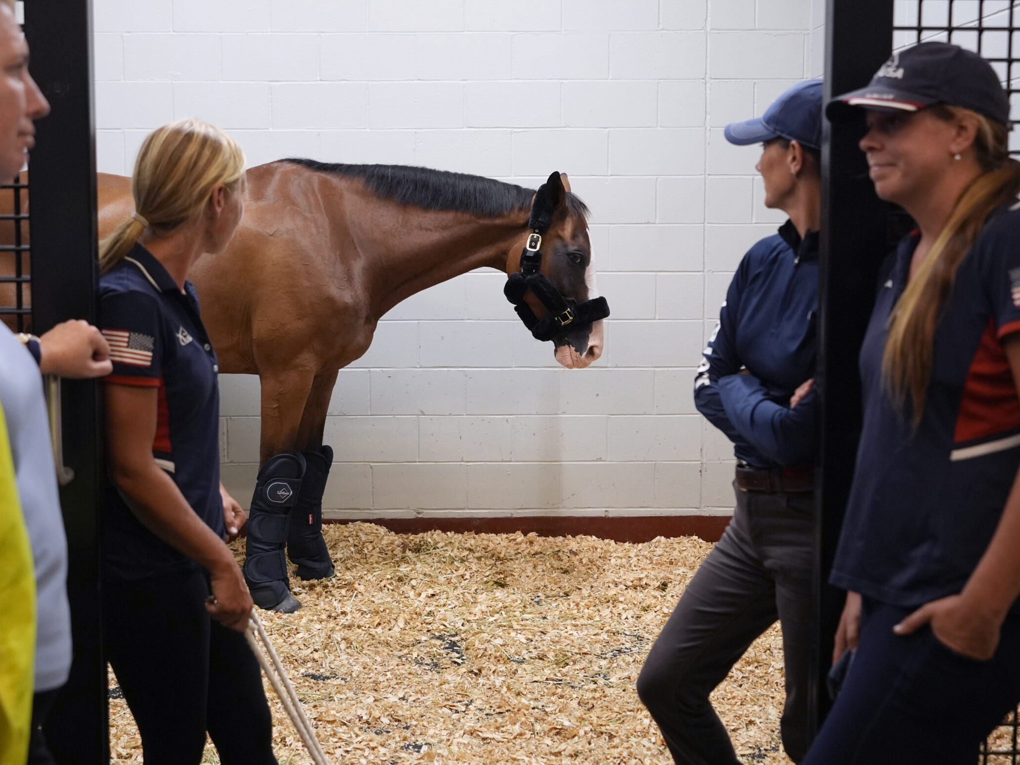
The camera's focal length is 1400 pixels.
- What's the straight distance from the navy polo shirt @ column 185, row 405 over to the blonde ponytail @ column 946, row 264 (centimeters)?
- 131.2 centimeters
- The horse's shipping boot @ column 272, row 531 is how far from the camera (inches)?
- 182.7 inches
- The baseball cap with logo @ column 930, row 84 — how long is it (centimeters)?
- 28.1 centimeters
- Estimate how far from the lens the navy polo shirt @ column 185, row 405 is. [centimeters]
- 250.2 centimeters
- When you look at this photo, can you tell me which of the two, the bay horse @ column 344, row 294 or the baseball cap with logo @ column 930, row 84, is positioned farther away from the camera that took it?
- the bay horse
